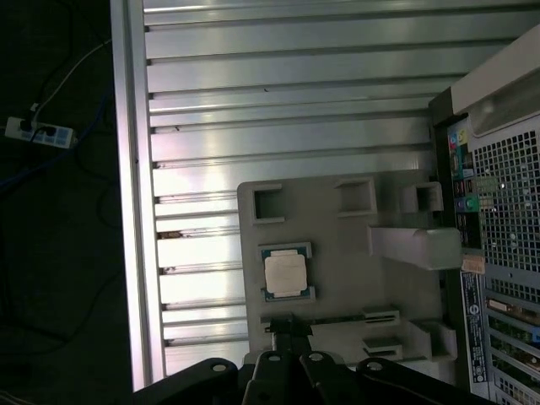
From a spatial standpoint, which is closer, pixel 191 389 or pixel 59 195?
pixel 191 389

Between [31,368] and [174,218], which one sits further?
[31,368]

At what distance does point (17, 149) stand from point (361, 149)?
1.267 meters

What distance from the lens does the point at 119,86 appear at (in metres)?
0.375

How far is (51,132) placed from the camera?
3.788ft

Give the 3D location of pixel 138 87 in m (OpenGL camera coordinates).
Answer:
(-0.148, 0.135, -0.375)

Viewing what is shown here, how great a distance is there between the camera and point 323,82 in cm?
38.3

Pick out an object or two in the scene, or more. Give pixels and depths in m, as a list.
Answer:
- cpu (286, 275): 0.351 m
- fixture (346, 244): 0.369 m
- rail (135, 212): 0.370 m
- power strip (38, 132): 1.149 m

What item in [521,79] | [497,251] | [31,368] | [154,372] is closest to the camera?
[521,79]

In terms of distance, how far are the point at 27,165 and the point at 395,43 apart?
4.137 ft

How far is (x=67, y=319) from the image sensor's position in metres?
1.154

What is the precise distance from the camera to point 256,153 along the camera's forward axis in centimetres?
37.7

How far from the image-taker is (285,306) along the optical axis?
36.3cm

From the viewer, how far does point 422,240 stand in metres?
0.237

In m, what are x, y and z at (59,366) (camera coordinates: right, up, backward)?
(-0.735, -0.559, -1.152)

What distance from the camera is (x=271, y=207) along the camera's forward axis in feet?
1.208

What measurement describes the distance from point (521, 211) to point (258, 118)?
265 mm

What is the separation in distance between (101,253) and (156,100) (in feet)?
3.140
